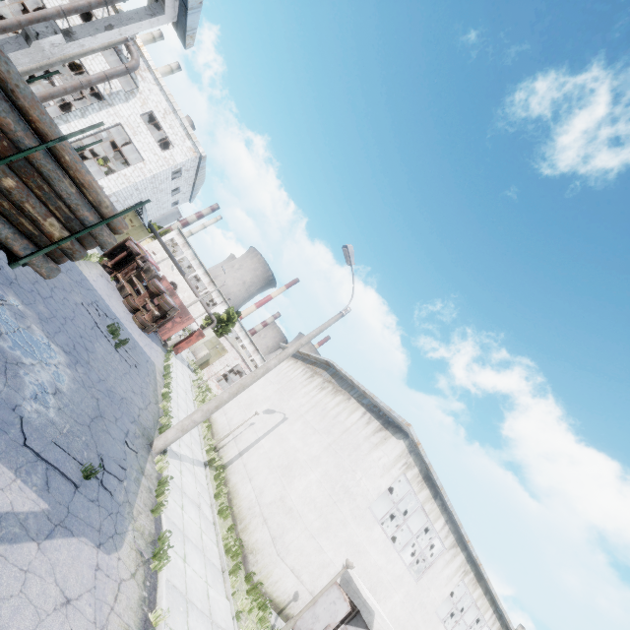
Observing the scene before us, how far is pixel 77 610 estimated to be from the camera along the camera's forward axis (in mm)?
4641

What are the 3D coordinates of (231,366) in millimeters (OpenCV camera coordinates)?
(-9548, 5932, 36156)

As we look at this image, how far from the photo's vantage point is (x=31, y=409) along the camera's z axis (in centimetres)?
647

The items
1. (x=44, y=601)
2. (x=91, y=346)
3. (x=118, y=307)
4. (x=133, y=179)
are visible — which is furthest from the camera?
(x=133, y=179)

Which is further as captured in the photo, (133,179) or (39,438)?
(133,179)

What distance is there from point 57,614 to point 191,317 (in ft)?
83.3

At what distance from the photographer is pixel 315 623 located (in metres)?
11.7

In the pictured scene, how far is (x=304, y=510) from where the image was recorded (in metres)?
12.5

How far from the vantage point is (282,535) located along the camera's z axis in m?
11.9

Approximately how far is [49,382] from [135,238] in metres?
33.6

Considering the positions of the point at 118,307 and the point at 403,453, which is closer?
the point at 403,453

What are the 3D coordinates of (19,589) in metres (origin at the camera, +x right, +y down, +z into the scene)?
(-3.85, 3.57, 4.10)

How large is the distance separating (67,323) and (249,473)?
10.6 meters

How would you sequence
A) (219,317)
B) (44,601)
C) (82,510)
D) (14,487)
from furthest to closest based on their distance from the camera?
(219,317), (82,510), (14,487), (44,601)

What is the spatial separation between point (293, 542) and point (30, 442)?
9.47 metres

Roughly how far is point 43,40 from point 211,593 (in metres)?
14.5

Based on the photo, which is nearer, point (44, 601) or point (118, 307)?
point (44, 601)

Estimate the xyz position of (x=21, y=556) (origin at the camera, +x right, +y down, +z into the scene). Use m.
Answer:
(-4.10, 3.37, 4.39)

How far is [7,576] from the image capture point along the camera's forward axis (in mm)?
4066

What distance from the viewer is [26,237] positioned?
547 centimetres

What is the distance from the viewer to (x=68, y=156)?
197 inches

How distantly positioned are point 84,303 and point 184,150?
17198 millimetres

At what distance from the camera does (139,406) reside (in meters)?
12.3
